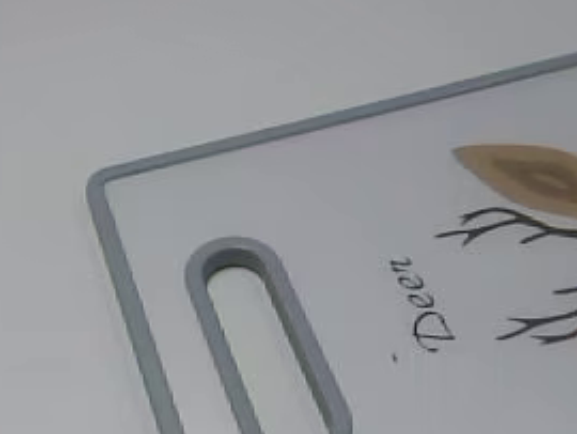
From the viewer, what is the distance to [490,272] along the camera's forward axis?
1.428ft

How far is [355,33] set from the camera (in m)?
0.544

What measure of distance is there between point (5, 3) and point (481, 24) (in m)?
0.249

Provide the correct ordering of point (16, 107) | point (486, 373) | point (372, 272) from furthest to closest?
point (16, 107) → point (372, 272) → point (486, 373)

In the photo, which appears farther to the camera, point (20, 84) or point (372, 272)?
point (20, 84)

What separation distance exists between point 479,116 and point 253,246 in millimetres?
129

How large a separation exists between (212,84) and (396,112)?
3.52 inches

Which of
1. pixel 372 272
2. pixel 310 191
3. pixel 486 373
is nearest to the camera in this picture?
pixel 486 373

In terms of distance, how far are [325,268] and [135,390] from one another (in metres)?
0.095

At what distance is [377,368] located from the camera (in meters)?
0.402

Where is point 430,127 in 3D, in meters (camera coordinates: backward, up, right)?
(-0.495, 0.040, 0.063)

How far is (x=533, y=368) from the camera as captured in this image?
15.90 inches

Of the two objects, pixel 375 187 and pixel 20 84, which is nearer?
pixel 375 187

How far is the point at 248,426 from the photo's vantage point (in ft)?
1.250

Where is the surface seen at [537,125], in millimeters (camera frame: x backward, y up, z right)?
(-497, 40, 110)

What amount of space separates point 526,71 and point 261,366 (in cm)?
20.8

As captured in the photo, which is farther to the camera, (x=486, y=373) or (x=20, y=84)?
(x=20, y=84)

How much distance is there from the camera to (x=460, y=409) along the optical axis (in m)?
0.390

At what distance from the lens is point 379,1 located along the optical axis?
0.562m

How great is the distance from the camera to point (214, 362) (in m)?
0.402

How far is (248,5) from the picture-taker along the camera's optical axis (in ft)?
1.842

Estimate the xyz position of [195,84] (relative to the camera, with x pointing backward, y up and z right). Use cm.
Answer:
(-51.9, 6.5, -4.6)

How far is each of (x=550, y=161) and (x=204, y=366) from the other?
0.601ft
